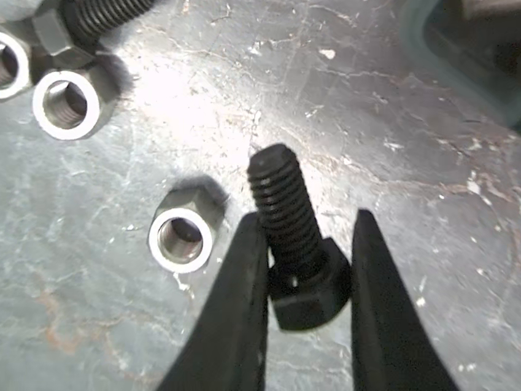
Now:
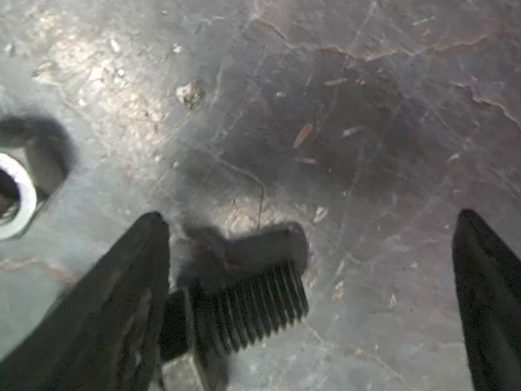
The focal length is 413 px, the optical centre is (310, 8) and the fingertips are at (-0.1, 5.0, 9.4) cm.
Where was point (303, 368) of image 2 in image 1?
[172, 72]
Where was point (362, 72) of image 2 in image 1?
out of view
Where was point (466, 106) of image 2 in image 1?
out of view
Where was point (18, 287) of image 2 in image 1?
out of view
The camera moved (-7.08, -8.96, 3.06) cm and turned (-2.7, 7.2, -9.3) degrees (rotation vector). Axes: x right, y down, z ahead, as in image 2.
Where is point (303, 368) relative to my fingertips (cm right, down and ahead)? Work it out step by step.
In image 1: (172, 72)
Lens distortion: small
With the camera's turn undone = (172, 72) rotated by (2.7, -7.2, 9.3) degrees = (105, 27)
Shift in y = 27 − 368 = -341 px
Pixels from centre = 27 − 8 = 19 px
Depth = (focal length × move down − pixels from centre × move ahead) / shift = (413 × (-8.96) − 19 × 3.06) / (-341) = (-3700.48 − 58.14) / (-341) = -3758.62 / (-341) = 11.0 cm
Right of the camera ≈ -0.2 cm
Down from the camera ≈ 9.0 cm
From the fingertips = (right, down, depth) − fingertips = (-0.2, 9.0, 11.0) − (-0.1, 5.0, 9.4) = (-0.1, 4.0, 1.6) cm
Between the fingers? no
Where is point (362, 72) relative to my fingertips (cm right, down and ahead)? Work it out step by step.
In image 1: out of view, so can't triangulate
Depth by eye ≈ 10.5 cm
Right of the camera = (x − centre x) × depth / focal length = (362 − 310) × 10.5 / 413 = 1.3 cm
Down from the camera = (y − centre y) × depth / focal length = (72 − 8) × 10.5 / 413 = 1.6 cm
From the fingertips = (right, down, depth) − fingertips = (1.3, 1.6, 10.5) − (-0.1, 5.0, 9.4) = (1.4, -3.4, 1.1) cm
Between the fingers? no
